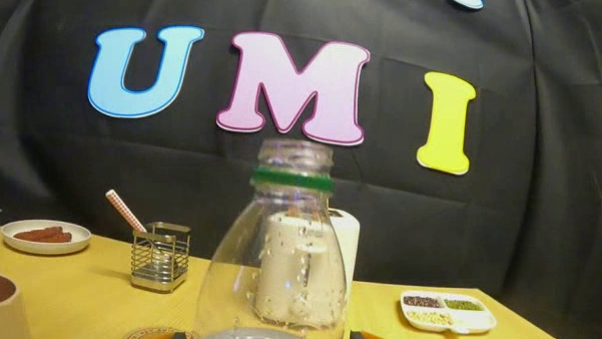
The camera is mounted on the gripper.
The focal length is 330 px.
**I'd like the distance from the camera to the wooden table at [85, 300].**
Approximately 310 mm.

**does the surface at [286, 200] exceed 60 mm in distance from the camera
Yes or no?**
Yes.

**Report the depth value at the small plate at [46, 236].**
Approximately 505 mm.

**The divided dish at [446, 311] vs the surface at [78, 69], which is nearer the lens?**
The divided dish at [446, 311].

